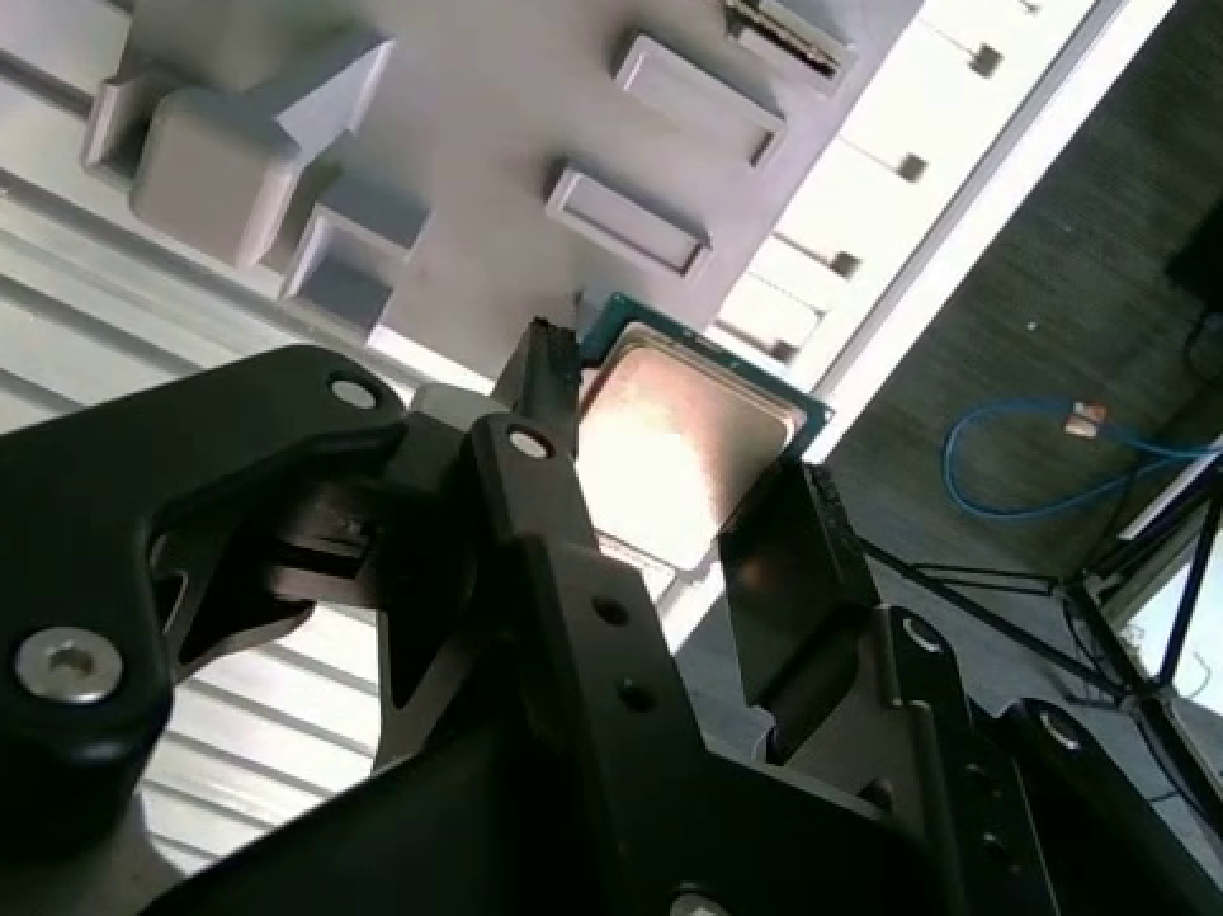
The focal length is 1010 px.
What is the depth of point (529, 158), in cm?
34.2
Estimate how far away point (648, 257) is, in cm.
34.9
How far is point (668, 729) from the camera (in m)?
0.08
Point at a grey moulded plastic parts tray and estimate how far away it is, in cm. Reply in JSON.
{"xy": [460, 120], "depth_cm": 33.6}
